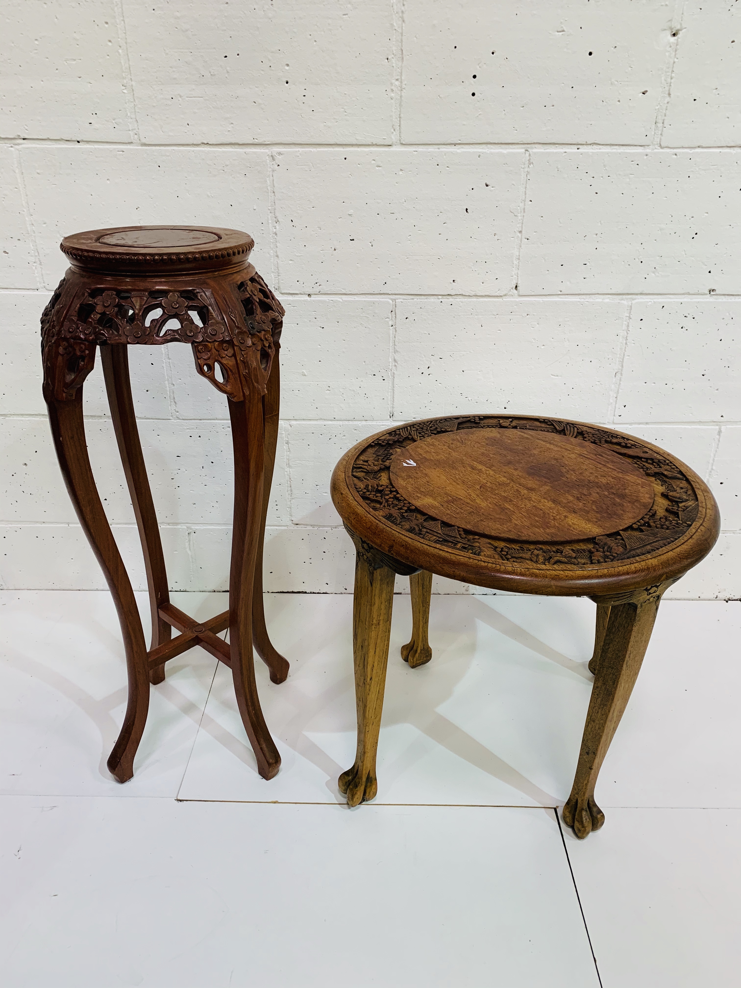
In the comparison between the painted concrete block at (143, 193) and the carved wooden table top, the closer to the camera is the carved wooden table top.
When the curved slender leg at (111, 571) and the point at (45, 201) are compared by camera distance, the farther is the point at (45, 201).
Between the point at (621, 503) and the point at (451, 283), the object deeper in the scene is the point at (451, 283).
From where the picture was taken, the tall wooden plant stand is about 1.21m away.
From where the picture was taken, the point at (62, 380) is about 1.22m away.
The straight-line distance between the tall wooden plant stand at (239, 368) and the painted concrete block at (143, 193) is 0.56m.
